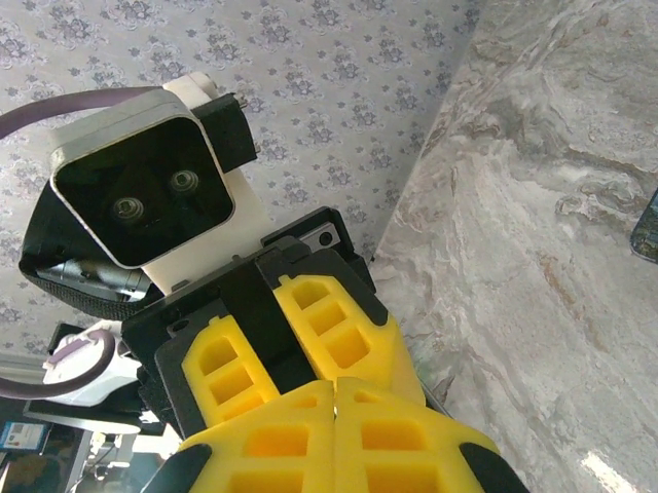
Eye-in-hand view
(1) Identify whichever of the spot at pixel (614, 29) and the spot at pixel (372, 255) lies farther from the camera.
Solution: Looks like the spot at pixel (372, 255).
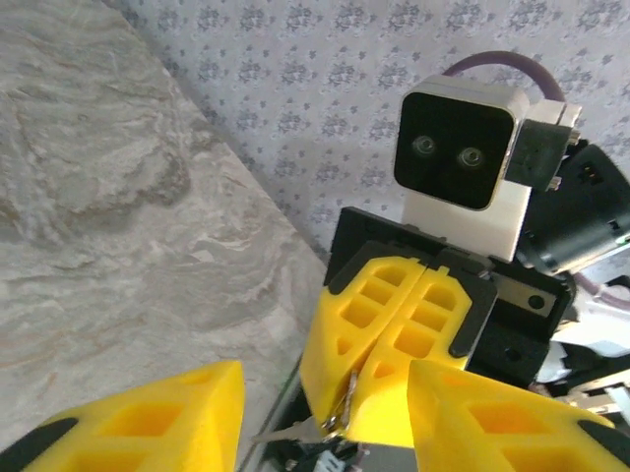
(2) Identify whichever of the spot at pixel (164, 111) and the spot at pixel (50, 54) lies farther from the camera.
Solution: Looks like the spot at pixel (164, 111).
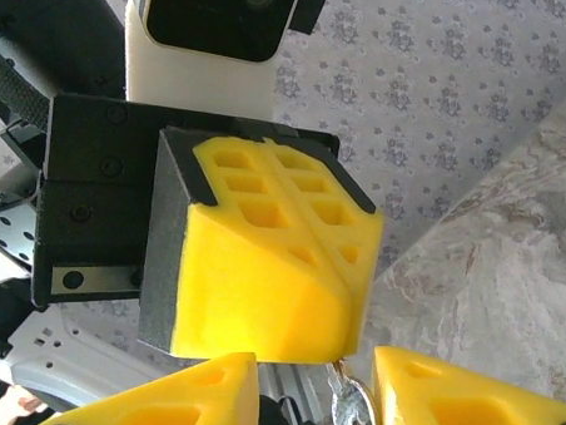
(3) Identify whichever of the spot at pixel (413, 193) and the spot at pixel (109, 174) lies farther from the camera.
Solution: Looks like the spot at pixel (413, 193).
